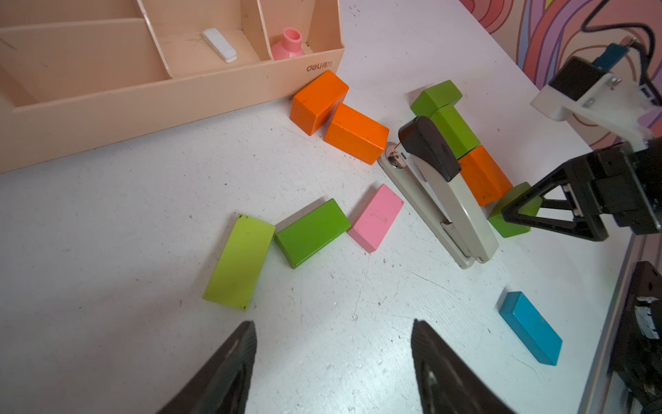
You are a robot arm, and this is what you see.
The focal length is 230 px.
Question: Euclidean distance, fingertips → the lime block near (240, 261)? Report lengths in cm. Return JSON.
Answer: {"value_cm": 9.6}

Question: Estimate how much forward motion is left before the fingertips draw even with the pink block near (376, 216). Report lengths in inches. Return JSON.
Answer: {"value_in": 4.8}

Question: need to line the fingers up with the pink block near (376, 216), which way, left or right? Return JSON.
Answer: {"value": "right"}

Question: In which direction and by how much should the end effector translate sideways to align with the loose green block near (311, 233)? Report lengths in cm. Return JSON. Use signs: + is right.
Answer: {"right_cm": -1.7}

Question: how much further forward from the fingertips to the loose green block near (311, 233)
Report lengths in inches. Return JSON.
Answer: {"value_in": 3.8}

